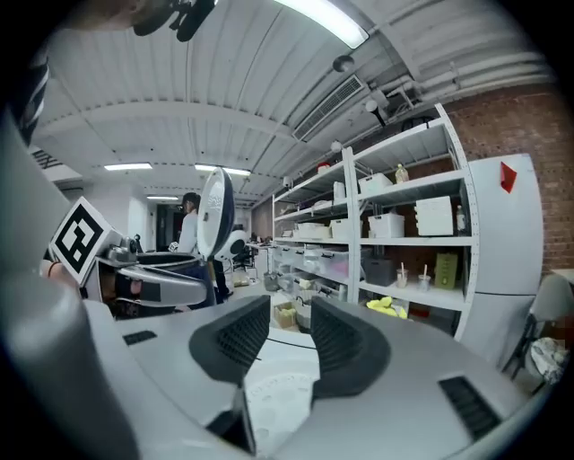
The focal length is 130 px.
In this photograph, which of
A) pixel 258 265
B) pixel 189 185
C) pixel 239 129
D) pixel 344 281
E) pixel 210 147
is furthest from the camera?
pixel 189 185

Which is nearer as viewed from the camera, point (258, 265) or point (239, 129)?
point (239, 129)

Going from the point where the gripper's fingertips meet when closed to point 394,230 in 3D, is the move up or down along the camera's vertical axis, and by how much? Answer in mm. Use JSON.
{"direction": "up", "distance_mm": 56}

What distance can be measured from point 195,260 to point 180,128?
8.914 ft

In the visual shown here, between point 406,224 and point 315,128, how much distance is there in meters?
1.70

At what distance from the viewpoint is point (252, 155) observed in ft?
8.95

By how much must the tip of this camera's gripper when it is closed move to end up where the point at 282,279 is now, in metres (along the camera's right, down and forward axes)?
(-0.126, 0.769, 2.084)

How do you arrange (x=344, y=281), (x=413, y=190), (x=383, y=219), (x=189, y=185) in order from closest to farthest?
(x=413, y=190), (x=383, y=219), (x=344, y=281), (x=189, y=185)

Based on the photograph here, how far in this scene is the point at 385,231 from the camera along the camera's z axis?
1054 mm

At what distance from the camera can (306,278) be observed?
70.97 inches

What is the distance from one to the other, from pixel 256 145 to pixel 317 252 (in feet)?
7.66

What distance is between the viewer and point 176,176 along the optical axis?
122.80 inches

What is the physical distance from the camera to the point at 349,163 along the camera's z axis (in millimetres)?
1243

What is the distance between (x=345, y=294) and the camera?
4.273 feet

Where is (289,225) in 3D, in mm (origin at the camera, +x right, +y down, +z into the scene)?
(-41, -120, 3363)

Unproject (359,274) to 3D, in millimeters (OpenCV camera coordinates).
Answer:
(643, 411, 1166)

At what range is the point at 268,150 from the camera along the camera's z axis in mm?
2578

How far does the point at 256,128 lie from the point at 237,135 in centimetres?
56.7

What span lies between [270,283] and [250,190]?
3.80 m

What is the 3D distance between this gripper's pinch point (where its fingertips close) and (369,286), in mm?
1272

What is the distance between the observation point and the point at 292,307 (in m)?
1.67

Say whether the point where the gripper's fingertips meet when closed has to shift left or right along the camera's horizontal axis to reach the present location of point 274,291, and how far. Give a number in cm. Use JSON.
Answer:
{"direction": "left", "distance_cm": 29.6}

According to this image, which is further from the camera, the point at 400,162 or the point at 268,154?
the point at 268,154

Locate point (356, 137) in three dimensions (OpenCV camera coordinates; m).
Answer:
(0.941, -1.332, 1.610)

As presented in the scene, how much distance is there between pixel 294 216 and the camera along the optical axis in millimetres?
2203

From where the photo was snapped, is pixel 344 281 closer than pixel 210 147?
Yes

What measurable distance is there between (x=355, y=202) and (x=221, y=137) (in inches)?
98.32
